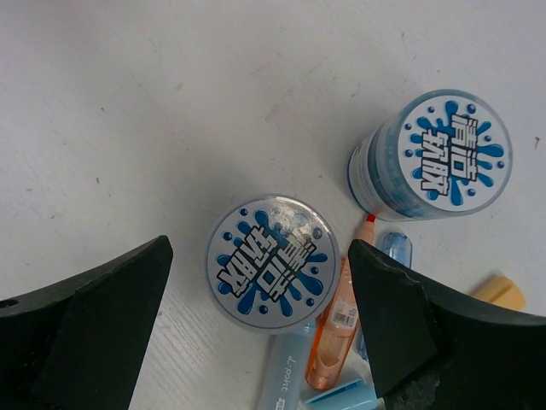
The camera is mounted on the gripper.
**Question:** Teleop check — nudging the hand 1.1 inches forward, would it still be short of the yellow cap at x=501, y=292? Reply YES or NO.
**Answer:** NO

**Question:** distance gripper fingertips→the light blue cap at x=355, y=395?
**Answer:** about 4.9 inches

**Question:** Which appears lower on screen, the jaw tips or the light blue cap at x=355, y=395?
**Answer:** the light blue cap at x=355, y=395

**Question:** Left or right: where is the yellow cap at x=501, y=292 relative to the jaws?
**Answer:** right

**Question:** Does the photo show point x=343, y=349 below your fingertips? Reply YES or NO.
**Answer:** YES

